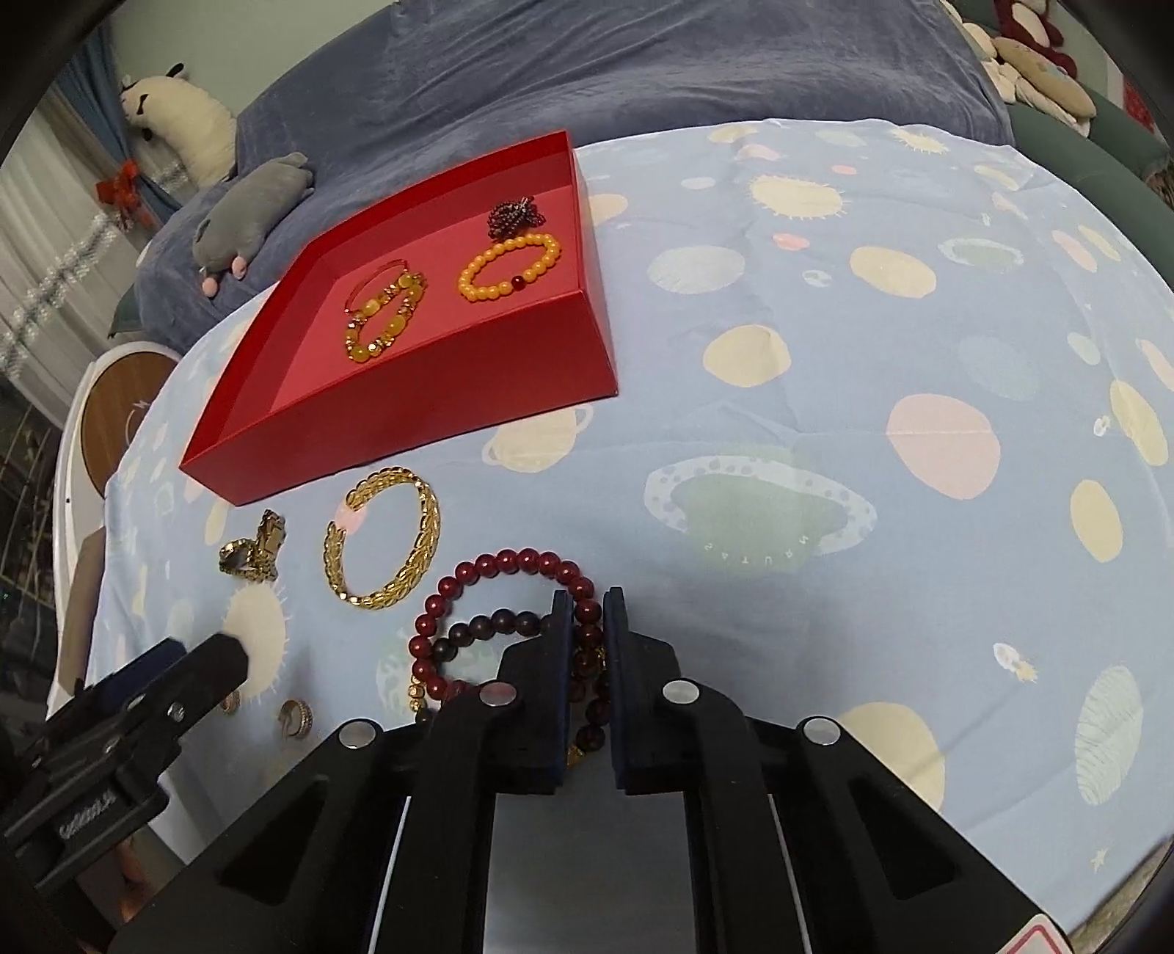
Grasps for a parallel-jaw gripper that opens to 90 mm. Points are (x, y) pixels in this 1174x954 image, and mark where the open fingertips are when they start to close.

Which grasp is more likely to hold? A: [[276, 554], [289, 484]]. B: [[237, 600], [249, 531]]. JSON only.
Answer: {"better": "B", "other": "slips"}

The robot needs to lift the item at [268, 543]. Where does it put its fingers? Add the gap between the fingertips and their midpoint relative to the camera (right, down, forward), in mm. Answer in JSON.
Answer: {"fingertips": [[239, 591], [249, 536]], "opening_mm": 32, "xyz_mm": [-181, 37, 186]}

